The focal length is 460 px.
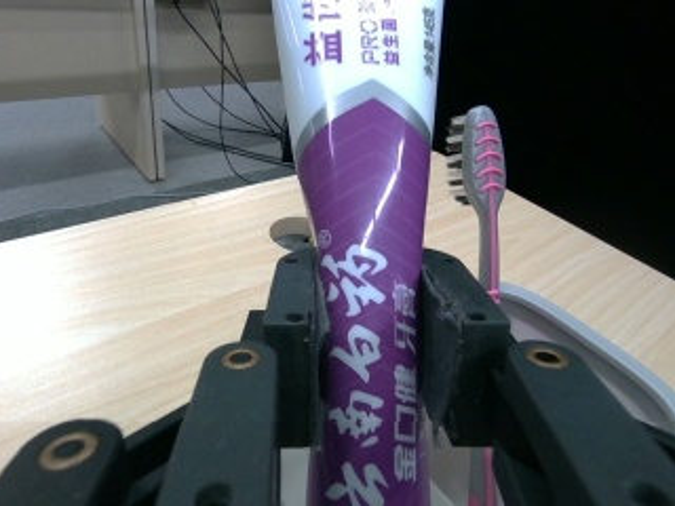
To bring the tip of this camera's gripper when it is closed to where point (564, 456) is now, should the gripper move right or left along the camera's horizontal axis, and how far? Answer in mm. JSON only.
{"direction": "right", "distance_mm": 18}

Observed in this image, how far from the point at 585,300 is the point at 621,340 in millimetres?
40

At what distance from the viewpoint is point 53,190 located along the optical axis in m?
1.468

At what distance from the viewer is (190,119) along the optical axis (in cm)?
197.0

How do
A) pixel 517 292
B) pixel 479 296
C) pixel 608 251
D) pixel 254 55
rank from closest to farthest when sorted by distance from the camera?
pixel 479 296, pixel 517 292, pixel 608 251, pixel 254 55

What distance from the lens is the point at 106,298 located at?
0.275m

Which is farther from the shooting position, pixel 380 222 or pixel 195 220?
pixel 195 220

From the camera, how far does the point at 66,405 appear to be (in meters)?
0.216

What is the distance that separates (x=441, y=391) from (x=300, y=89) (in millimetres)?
65

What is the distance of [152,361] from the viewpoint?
245mm

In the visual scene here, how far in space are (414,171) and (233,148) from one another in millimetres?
1890

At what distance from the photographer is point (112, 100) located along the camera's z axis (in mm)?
1663

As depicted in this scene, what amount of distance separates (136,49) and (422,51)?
147.5 cm

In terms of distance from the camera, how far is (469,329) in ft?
0.242

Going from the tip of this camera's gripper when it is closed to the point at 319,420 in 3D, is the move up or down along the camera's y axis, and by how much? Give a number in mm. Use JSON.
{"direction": "down", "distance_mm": 23}

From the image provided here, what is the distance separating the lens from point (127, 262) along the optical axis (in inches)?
12.03

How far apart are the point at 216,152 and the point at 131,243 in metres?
1.619

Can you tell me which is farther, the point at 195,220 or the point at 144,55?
the point at 144,55

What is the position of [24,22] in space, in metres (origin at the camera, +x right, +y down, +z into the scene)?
(-0.784, -0.578, 1.123)

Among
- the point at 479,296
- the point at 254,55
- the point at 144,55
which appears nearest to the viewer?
the point at 479,296

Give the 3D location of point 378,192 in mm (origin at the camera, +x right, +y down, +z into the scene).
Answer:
(8, -12, 92)

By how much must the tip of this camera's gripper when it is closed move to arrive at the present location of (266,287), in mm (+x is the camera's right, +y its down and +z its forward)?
(-55, 16, 196)

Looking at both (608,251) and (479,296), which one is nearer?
(479,296)

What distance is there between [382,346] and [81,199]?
1.611 m

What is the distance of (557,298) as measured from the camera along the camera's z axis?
34.7 cm

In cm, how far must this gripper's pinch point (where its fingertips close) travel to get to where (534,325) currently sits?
7.4

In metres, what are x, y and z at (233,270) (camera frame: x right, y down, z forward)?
(-0.073, 0.013, 0.318)
